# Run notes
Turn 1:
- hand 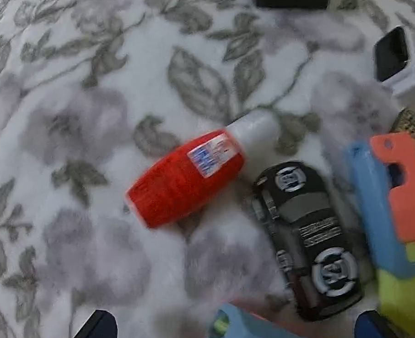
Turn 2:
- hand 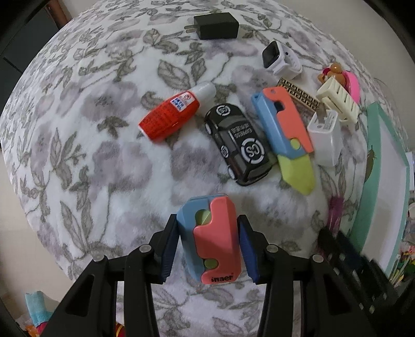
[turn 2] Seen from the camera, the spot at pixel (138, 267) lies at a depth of 6.0 cm.
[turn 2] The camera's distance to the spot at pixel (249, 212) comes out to 14.5 cm.
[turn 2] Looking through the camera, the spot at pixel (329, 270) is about 5.7 cm away.
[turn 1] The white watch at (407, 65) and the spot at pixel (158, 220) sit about 13.0 cm from each other.
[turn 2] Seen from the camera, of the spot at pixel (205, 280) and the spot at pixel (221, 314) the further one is the spot at pixel (221, 314).
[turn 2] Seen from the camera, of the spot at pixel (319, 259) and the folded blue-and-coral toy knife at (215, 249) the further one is the folded blue-and-coral toy knife at (215, 249).
